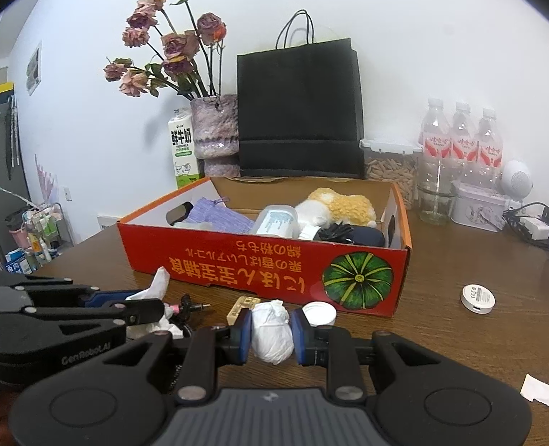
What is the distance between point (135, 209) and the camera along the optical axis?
1011 mm

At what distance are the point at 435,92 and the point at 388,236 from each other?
38.9 centimetres

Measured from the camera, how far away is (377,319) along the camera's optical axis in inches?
8.50

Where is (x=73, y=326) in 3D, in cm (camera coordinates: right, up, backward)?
(-9.9, -4.7, -9.5)

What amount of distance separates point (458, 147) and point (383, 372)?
0.528 metres

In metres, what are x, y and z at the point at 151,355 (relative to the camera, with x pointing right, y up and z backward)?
(-0.037, -0.039, -0.067)

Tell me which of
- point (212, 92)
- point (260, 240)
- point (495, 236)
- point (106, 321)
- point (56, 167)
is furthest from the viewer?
point (56, 167)

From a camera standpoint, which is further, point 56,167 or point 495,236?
point 56,167

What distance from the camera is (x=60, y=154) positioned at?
1.193 meters

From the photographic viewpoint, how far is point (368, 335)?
0.656 feet

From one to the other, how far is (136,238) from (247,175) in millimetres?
334

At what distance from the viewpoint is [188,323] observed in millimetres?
228

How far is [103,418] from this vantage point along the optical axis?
0.115 ft

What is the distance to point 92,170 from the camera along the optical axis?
3.506 feet

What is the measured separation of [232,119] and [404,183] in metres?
0.394

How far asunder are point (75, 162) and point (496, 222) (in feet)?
5.568

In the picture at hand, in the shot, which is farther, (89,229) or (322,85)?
(89,229)

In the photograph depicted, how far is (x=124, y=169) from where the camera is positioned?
954 mm

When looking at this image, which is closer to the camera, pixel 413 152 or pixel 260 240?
pixel 260 240

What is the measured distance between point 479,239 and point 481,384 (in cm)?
41.2

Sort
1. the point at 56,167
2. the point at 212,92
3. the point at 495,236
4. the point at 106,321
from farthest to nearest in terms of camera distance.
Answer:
the point at 56,167, the point at 212,92, the point at 495,236, the point at 106,321

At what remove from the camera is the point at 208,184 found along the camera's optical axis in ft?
1.584

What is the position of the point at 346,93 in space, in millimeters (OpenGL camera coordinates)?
(129, 238, -432)
